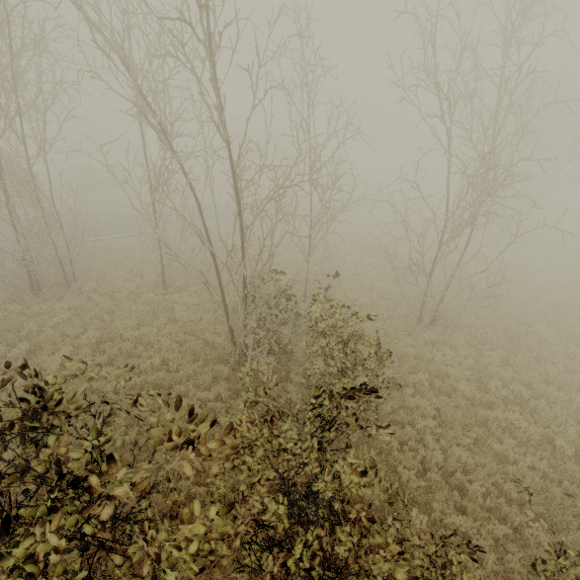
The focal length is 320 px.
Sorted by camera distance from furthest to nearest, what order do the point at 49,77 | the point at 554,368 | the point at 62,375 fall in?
1. the point at 49,77
2. the point at 554,368
3. the point at 62,375

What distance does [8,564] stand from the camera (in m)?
1.64

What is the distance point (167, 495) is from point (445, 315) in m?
11.1

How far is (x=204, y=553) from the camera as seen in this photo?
89.0 inches

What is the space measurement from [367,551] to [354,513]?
46cm

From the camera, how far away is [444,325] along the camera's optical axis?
1327 cm

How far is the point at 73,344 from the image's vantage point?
10.8 meters

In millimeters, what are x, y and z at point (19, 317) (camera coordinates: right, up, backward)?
(-10018, -1022, -11643)

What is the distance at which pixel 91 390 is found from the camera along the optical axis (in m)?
9.25

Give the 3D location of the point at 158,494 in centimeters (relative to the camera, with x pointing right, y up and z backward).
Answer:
(-257, -400, -616)

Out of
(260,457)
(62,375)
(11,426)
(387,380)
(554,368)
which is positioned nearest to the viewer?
(11,426)

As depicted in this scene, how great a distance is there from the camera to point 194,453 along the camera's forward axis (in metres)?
2.13

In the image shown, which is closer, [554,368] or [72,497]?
[72,497]

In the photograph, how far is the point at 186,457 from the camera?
83.5 inches

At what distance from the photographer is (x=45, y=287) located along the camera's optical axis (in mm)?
14311

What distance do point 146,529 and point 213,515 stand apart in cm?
54

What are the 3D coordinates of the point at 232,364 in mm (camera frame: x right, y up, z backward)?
(-1897, -2447, -10432)

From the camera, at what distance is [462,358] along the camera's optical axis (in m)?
11.5

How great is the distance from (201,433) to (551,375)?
12.5m

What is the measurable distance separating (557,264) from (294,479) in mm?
24480

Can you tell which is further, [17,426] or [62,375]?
[62,375]

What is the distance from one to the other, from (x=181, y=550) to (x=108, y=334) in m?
10.6

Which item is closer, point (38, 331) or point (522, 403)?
point (522, 403)
